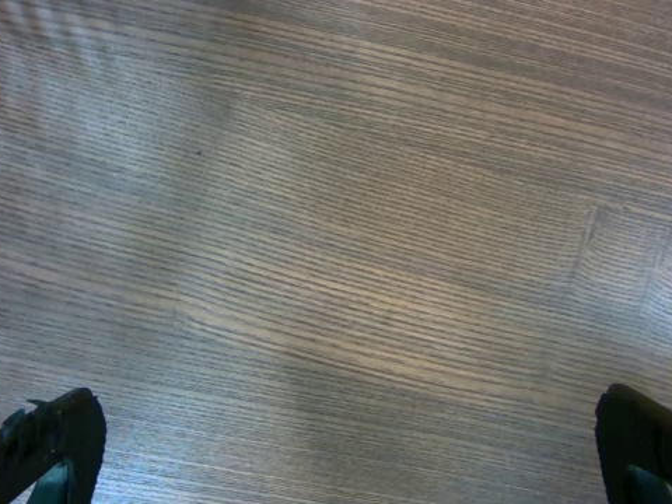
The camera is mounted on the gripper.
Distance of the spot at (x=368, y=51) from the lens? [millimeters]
192 mm.
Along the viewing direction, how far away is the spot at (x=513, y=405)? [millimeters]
About 201 mm from the camera.
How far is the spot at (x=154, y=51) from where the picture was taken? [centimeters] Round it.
Roughly 19 cm.
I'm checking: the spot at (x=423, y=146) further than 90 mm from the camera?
Yes
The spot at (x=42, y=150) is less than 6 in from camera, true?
No
